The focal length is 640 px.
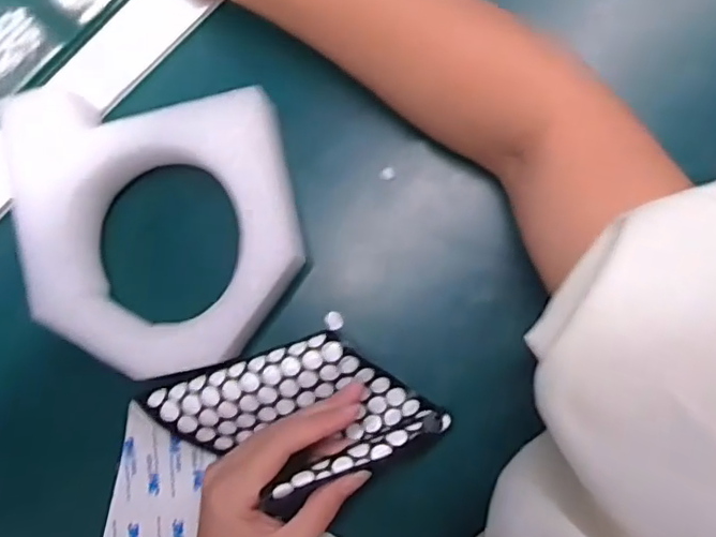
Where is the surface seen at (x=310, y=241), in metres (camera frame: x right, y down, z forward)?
(-0.028, -0.016, 0.376)

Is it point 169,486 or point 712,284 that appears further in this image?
point 169,486

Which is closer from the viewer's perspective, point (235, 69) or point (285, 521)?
point (285, 521)

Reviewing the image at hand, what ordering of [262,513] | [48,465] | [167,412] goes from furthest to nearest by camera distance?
[48,465] > [167,412] > [262,513]

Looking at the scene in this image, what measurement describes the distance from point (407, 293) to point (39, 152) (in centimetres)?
21.6

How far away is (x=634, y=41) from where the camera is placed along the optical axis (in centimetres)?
41.5

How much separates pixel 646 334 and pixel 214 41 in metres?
0.295

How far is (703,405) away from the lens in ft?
0.640

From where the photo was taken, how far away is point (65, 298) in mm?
348

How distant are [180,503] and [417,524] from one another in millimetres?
138

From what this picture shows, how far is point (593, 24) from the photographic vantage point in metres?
0.423

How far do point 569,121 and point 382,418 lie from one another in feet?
0.601

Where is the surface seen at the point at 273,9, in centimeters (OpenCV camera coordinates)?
(-4.4, -13.5, 33.7)

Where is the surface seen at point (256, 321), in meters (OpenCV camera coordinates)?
(-0.055, 0.029, 0.349)

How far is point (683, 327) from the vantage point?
205mm

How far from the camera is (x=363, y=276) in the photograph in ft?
1.233

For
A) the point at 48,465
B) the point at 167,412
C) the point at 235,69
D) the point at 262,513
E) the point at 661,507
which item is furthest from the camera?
the point at 48,465

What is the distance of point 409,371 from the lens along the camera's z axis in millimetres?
374

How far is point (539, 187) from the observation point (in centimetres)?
30.2

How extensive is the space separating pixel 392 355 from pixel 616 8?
0.864 ft

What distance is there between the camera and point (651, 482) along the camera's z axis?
0.660ft

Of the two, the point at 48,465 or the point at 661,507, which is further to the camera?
the point at 48,465

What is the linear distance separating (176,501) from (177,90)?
245 mm
